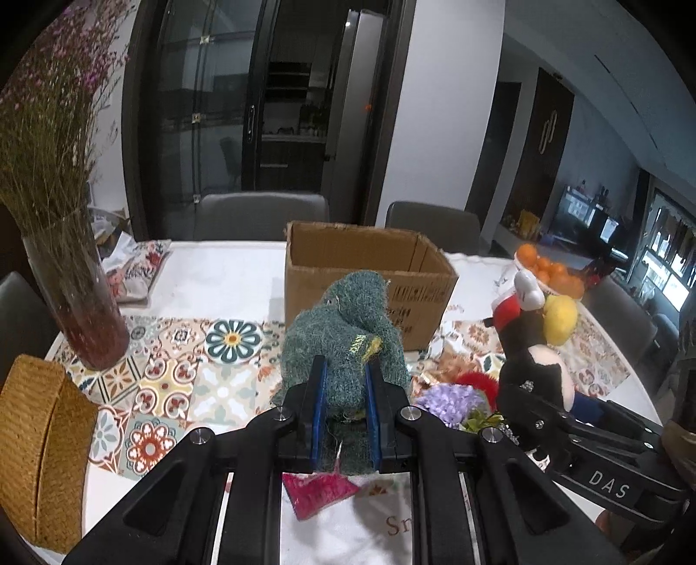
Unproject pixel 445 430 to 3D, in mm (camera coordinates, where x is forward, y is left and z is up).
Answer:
(67, -29, -40)

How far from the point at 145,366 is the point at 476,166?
1808 mm

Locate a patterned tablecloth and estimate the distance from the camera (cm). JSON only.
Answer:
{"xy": [183, 378], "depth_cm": 32.2}

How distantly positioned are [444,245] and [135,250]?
866 mm

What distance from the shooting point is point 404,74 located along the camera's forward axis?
3.346 feet

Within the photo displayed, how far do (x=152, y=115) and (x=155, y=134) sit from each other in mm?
128

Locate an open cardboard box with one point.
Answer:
[370, 270]

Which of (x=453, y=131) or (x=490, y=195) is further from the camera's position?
(x=490, y=195)

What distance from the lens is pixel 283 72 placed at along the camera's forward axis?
238.4 cm

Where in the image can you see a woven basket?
[44, 452]

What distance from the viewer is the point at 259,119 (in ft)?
3.854

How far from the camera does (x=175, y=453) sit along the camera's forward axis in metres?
0.054

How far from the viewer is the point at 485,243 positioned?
2801 mm

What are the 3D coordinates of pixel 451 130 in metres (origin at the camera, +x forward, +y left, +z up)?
(1.238, -0.616, 0.951)

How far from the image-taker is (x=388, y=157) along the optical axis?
1.320 m

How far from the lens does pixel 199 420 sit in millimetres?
279

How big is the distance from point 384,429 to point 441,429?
1.7cm

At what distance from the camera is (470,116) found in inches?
46.53

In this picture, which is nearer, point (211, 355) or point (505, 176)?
point (211, 355)

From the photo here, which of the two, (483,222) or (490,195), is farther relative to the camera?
(483,222)
